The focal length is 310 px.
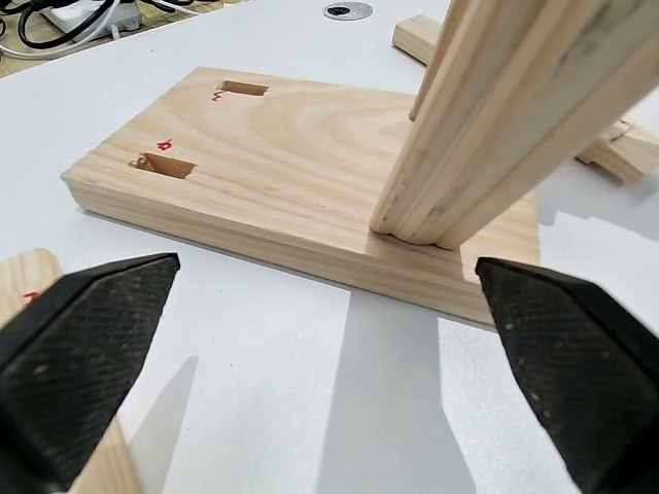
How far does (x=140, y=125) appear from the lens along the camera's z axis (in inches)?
7.17

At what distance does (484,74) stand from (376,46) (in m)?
0.293

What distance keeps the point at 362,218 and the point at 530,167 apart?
6.8cm

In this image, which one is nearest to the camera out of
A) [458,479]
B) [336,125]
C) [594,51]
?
[594,51]

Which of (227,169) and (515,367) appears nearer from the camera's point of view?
(515,367)

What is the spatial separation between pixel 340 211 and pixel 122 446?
0.120 meters

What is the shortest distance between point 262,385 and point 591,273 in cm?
16.6

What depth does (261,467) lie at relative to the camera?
0.109 metres

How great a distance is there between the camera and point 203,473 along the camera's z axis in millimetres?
108

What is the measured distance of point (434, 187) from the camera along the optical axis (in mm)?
100

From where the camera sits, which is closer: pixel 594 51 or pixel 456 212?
pixel 594 51

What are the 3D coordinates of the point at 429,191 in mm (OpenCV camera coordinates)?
(33, -21, 102)

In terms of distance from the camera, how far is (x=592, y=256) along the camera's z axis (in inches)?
6.33

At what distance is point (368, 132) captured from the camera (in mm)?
178

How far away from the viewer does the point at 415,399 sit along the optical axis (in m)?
0.122

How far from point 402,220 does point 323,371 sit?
6.9 centimetres

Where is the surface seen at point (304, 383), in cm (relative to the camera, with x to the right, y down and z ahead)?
(-1.0, 5.2, 12.5)

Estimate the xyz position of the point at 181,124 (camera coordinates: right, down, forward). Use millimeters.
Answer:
(-85, -76, 182)

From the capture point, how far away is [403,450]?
11.2 cm

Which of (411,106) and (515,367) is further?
(411,106)

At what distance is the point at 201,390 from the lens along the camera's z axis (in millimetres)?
124

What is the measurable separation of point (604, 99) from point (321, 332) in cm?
11.6

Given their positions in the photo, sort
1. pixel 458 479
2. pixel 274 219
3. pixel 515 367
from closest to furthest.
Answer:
pixel 515 367, pixel 458 479, pixel 274 219
